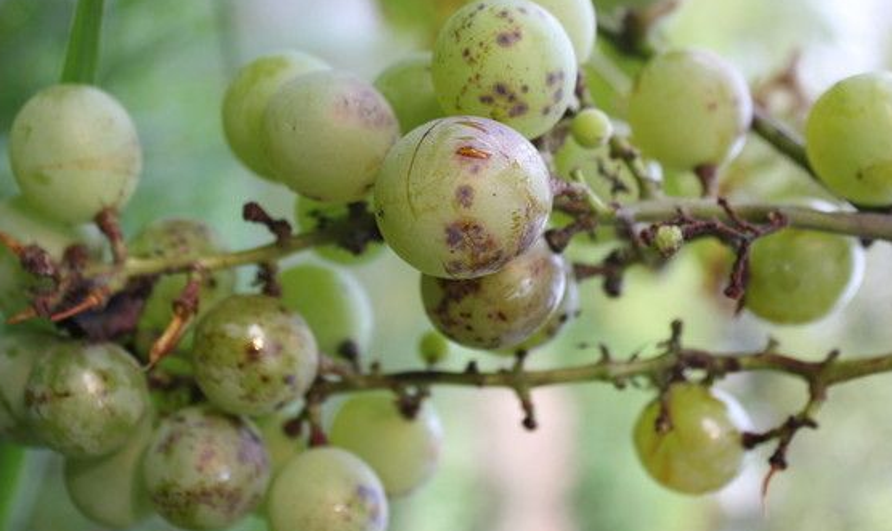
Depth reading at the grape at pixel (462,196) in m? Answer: 0.155 m
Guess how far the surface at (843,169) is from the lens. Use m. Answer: 0.189 m
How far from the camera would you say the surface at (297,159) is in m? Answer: 0.179 m
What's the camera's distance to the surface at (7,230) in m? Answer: 0.193 m
